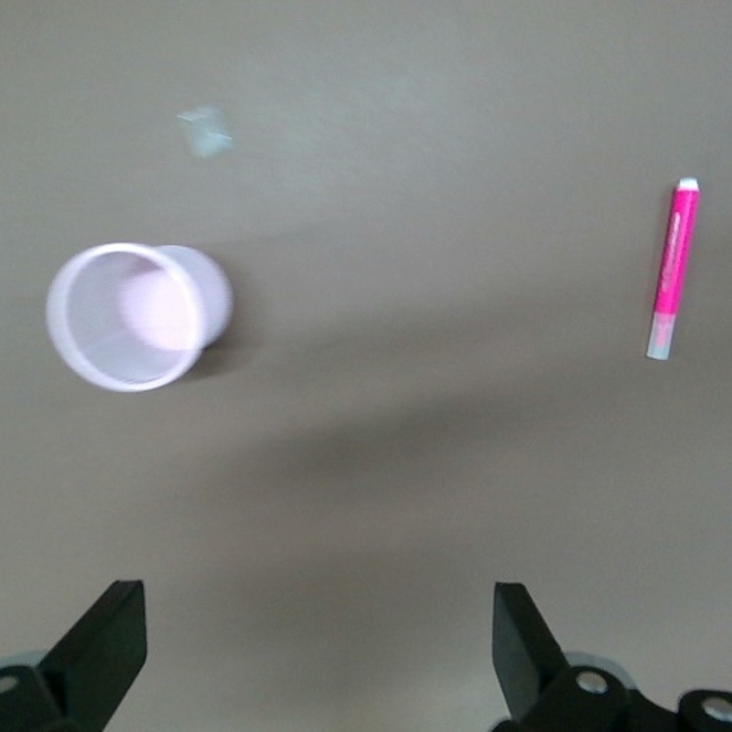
In this image, the pink marker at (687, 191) sits on the gripper's right.
According to the wrist camera, the pink marker sits relative to the claw's center line at 16.8 centimetres up.
For the jaws to reach the small pale scrap at (206, 133), they need to travel 9.5 centimetres to the left, 20.5 centimetres up and 26.0 centimetres forward.
